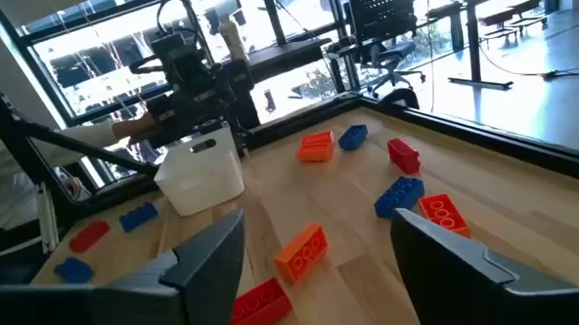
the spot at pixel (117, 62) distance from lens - 304.0 cm
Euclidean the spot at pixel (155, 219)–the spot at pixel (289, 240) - 30.6 cm
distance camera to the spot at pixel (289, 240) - 39.9 cm
